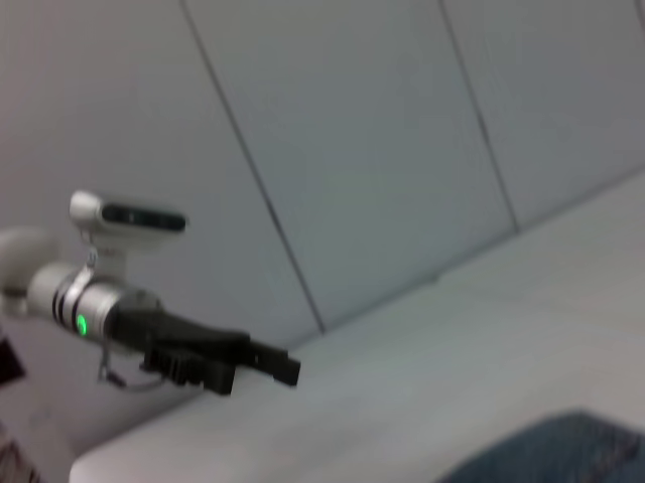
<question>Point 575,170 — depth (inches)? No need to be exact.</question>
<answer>approximately 42 inches</answer>
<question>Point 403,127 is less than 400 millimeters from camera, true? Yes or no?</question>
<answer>no</answer>
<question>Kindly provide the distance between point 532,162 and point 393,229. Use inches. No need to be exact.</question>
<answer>approximately 11 inches</answer>
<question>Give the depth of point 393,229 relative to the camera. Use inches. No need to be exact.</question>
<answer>approximately 38 inches</answer>
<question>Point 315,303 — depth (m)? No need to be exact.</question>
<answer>approximately 0.95 meters</answer>
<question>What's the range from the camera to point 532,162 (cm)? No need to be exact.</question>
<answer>approximately 104 centimeters</answer>
